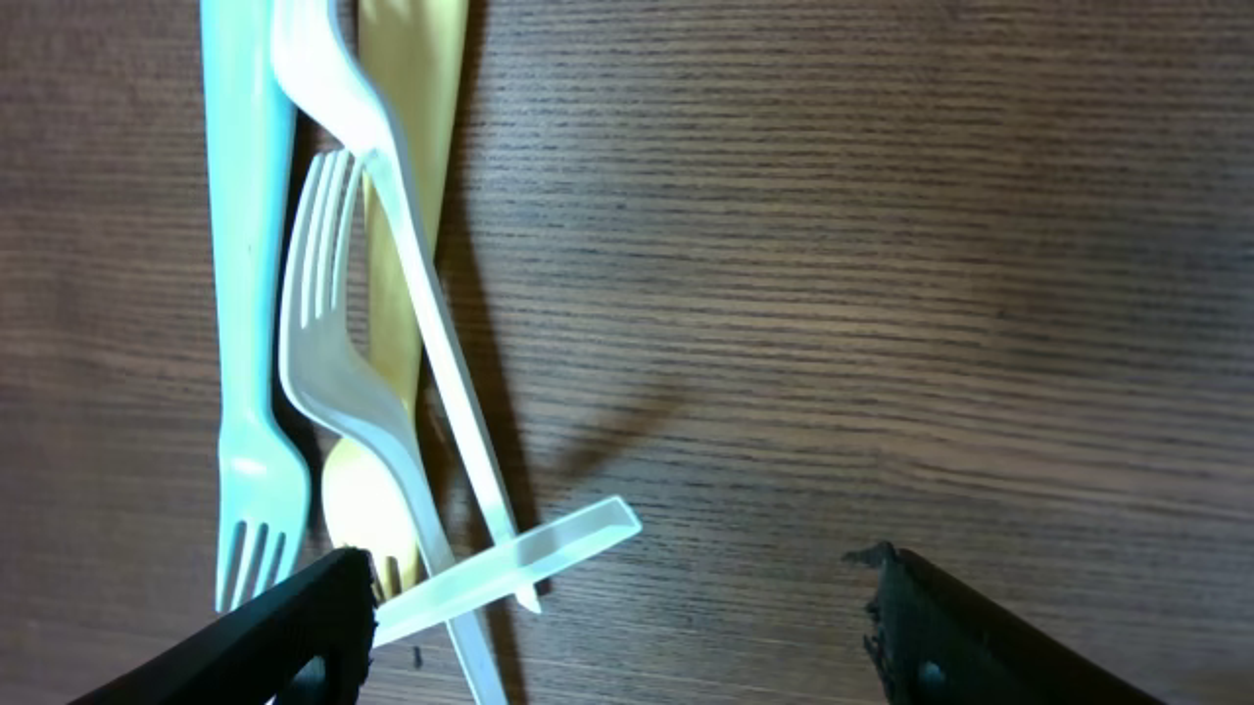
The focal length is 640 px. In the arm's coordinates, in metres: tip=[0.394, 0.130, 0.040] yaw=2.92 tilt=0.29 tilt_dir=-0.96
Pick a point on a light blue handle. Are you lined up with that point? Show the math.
Light blue handle: at (249, 114)
Spot straight below the gripper: (671, 449)
Offset right in the image: about -0.089 m
Offset up in the image: about 0.070 m
Image right, in the arm's axes = (cos(yaw), sin(yaw)) = (cos(2.92), sin(2.92)) = (-0.976, 0.220)
Image up, in the arm's axes = (-sin(yaw), cos(yaw)) = (-0.220, -0.976)
Move = offset right * image right + offset up * image up = -0.089 * (-0.976, 0.220) + 0.070 * (-0.220, -0.976) = (0.071, -0.088) m
New position = tip + move = (0.394, 0.130) + (0.071, -0.088) = (0.465, 0.042) m
Distance to move = sqrt(0.071^2 + (-0.088)^2) = 0.113 m
Lined up (within 0.02 m)? 0.113 >= 0.02, so no
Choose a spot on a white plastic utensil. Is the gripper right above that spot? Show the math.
White plastic utensil: at (530, 559)
Spot straight below the gripper: (671, 449)
Offset right in the image: about -0.023 m
Offset up in the image: about -0.014 m
Image right, in the arm's axes = (cos(yaw), sin(yaw)) = (cos(2.92), sin(2.92)) = (-0.976, 0.220)
Image up, in the arm's axes = (-sin(yaw), cos(yaw)) = (-0.220, -0.976)
Move = offset right * image right + offset up * image up = -0.023 * (-0.976, 0.220) + (-0.014) * (-0.220, -0.976) = (0.026, 0.009) m
New position = tip + move = (0.394, 0.130) + (0.026, 0.009) = (0.420, 0.139) m
Distance to move = sqrt(0.026^2 + 0.009^2) = 0.028 m
Lined up (within 0.02 m)? 0.028 >= 0.02, so no
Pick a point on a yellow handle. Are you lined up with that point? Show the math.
Yellow handle: at (412, 30)
Spot straight below the gripper: (671, 449)
Offset right in the image: about -0.051 m
Offset up in the image: about 0.086 m
Image right, in the arm's axes = (cos(yaw), sin(yaw)) = (cos(2.92), sin(2.92)) = (-0.976, 0.220)
Image up, in the arm's axes = (-sin(yaw), cos(yaw)) = (-0.220, -0.976)
Move = offset right * image right + offset up * image up = -0.051 * (-0.976, 0.220) + 0.086 * (-0.220, -0.976) = (0.031, -0.095) m
New position = tip + move = (0.394, 0.130) + (0.031, -0.095) = (0.425, 0.035) m
Distance to move = sqrt(0.031^2 + (-0.095)^2) = 0.100 m
Lined up (within 0.02 m)? 0.100 >= 0.02, so no
